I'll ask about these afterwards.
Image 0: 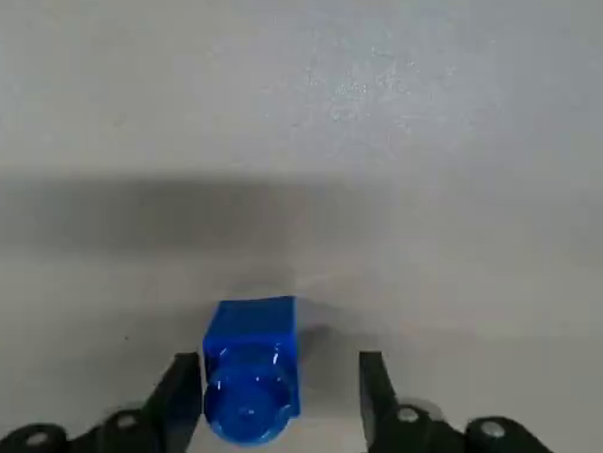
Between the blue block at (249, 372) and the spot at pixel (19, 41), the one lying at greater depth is the spot at pixel (19, 41).
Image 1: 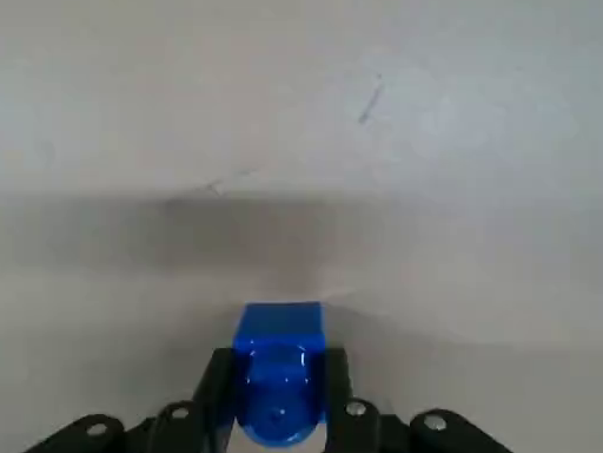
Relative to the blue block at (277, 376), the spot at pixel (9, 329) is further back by six centimetres.
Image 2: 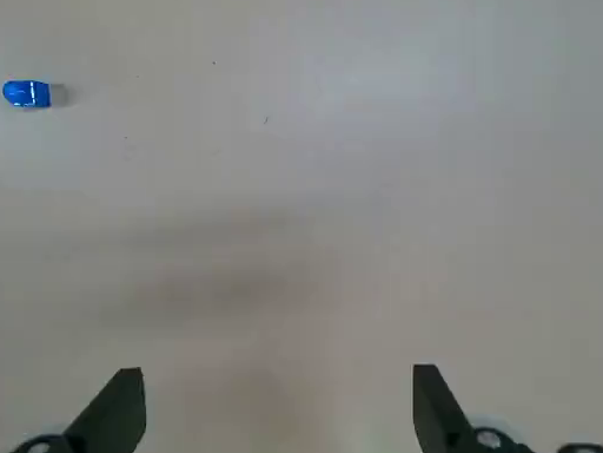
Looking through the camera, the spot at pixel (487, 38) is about fifty-eight centimetres away.
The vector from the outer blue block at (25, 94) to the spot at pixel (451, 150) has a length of fifty-five centimetres.
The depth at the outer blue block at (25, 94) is fifty-six centimetres.
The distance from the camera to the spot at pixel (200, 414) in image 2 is sixty-nine centimetres.
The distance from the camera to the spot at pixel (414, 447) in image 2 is seventy centimetres.
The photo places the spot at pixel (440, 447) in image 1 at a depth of nine centimetres.
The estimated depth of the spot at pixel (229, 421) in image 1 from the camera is thirteen centimetres.
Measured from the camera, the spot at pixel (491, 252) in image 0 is eighteen centimetres away.
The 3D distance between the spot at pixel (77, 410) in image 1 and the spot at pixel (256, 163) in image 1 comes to thirteen centimetres.
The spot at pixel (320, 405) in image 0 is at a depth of nineteen centimetres.
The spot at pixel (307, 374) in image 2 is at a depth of sixty-eight centimetres.
